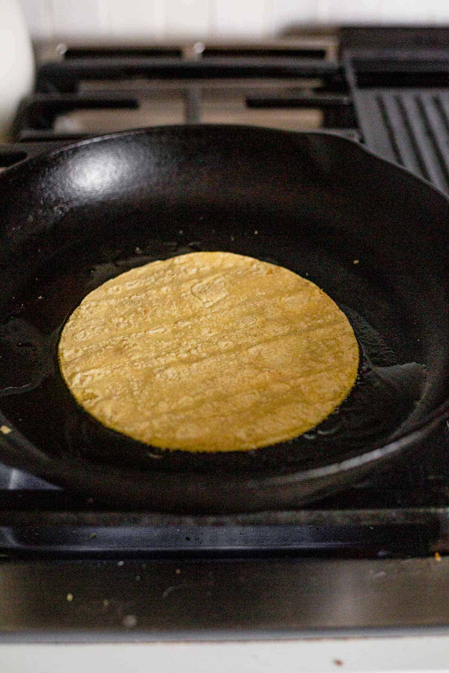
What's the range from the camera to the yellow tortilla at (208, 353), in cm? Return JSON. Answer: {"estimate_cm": 48.6}
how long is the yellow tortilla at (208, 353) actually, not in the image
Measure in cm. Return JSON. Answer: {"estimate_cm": 15.0}
